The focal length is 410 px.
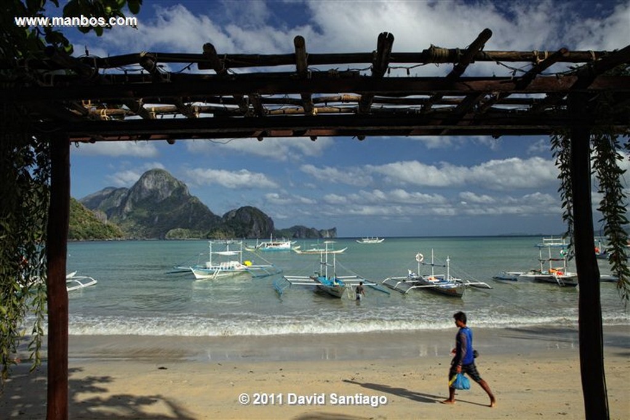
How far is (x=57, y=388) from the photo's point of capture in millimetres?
3922

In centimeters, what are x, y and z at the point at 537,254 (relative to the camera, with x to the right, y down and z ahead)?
(4190, 835, 7712)

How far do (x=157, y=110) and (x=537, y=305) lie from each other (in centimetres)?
2284

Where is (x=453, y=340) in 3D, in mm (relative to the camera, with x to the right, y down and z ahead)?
(4460, 4212, 13219)

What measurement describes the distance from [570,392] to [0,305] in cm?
937

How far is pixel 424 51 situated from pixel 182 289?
30042mm

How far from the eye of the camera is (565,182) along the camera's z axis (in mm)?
3879

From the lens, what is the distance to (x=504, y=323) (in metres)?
16.3

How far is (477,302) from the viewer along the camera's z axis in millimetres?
22828

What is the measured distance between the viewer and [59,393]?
392cm

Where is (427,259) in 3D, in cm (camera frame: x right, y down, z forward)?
(1830, 798, 6638)

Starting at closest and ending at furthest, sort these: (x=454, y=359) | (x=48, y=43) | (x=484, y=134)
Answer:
1. (x=48, y=43)
2. (x=484, y=134)
3. (x=454, y=359)

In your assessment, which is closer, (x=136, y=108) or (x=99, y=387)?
(x=136, y=108)

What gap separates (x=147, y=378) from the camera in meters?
9.29

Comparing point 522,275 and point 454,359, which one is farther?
point 522,275

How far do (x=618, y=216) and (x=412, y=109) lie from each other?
215 cm

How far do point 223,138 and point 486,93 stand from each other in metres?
2.63

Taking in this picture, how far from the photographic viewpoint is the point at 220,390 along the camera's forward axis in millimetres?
8398

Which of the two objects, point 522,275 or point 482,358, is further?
point 522,275

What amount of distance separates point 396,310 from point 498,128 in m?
17.3

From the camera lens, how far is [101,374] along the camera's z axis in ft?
32.3

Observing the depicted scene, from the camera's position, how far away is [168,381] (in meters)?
9.06

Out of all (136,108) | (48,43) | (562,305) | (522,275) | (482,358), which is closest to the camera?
(48,43)
